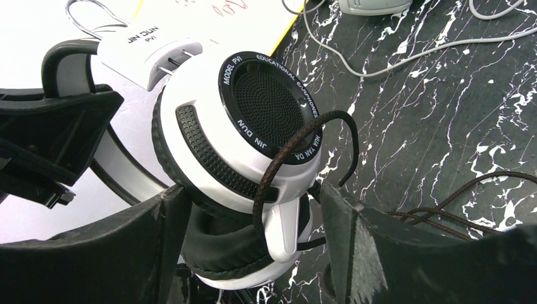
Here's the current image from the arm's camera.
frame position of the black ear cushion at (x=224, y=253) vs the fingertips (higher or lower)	Lower.
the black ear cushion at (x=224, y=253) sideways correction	1.9 cm to the left.
